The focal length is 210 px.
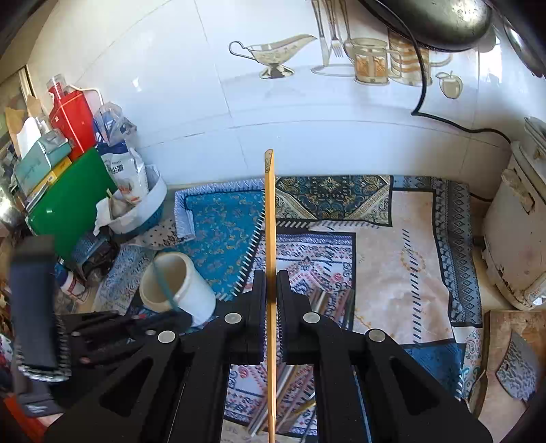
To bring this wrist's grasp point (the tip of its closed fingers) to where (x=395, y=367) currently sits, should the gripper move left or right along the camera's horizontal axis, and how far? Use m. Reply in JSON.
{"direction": "right", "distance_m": 0.043}

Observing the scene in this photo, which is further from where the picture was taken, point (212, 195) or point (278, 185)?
point (212, 195)

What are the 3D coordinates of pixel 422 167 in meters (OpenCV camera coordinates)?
(0.283, -0.106, 0.297)

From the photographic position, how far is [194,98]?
324 mm

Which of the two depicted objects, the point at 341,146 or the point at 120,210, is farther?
the point at 120,210

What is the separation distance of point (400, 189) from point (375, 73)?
0.217m

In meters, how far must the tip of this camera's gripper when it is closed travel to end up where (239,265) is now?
0.237

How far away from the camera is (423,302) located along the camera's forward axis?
0.766 ft

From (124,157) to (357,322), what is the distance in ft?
1.636

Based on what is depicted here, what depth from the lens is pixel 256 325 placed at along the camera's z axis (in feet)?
0.244

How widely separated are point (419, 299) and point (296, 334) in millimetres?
282

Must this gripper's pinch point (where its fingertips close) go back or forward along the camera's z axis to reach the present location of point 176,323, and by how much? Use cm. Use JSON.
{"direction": "forward", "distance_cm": 2.3}

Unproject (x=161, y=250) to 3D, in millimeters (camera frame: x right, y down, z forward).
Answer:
(-235, 56, 427)

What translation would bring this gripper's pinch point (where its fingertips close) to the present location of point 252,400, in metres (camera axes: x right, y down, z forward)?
(-0.020, 0.193, 0.075)

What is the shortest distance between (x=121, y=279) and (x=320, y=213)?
46.5cm

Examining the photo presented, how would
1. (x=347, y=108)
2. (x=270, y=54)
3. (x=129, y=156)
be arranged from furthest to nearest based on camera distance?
1. (x=129, y=156)
2. (x=347, y=108)
3. (x=270, y=54)

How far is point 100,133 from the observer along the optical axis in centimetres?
28.6

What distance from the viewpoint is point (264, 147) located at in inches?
14.74

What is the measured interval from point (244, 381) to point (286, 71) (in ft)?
1.471

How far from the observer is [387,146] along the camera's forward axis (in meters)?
0.298

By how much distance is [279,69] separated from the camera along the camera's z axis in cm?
25.5

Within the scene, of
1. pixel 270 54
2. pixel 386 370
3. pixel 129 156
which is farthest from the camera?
pixel 129 156

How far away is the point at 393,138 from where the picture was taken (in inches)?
11.12

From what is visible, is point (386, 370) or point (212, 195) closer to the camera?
point (386, 370)

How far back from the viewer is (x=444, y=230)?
290mm

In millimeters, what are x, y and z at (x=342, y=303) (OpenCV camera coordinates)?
(108, 111, 272)

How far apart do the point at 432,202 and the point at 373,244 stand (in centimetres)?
15.5
